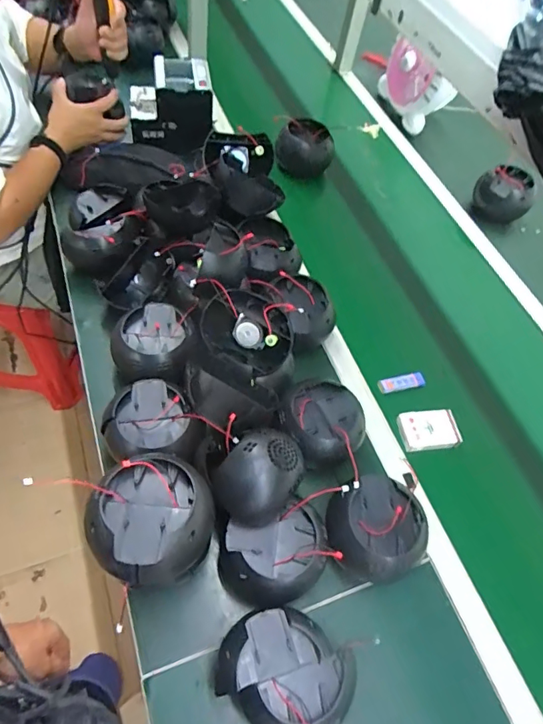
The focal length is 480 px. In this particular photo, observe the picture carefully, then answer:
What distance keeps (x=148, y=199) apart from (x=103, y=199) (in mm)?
116

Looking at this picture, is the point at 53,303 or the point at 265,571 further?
the point at 53,303

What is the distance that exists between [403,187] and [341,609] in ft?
3.45

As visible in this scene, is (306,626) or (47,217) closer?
(306,626)

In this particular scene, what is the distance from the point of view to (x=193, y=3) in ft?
3.49

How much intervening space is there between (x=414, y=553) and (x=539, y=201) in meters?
0.83

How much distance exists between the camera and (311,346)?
79.3 centimetres

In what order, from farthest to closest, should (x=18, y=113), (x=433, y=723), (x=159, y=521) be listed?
(x=18, y=113) → (x=433, y=723) → (x=159, y=521)

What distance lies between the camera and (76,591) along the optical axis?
126.0 centimetres

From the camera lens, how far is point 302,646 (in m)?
0.53

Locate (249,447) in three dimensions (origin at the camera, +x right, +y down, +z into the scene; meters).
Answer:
(-0.026, 0.104, 0.578)

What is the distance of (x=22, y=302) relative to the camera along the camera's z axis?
1.12 m

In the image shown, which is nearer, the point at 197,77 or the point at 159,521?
the point at 159,521

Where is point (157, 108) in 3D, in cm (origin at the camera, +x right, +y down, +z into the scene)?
(-23.8, -52.7, 99.1)

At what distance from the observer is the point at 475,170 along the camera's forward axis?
3.943 ft

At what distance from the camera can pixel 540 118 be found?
33.8 cm

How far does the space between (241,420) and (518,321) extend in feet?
2.87

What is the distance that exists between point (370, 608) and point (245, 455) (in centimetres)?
26.3

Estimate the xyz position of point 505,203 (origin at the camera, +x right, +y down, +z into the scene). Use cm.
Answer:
(51.3, -34.9, 104.8)

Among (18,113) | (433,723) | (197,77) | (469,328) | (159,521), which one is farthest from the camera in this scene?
(469,328)

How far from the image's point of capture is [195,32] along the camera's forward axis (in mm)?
1052

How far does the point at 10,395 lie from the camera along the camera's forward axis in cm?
147.3

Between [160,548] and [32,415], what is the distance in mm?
1184
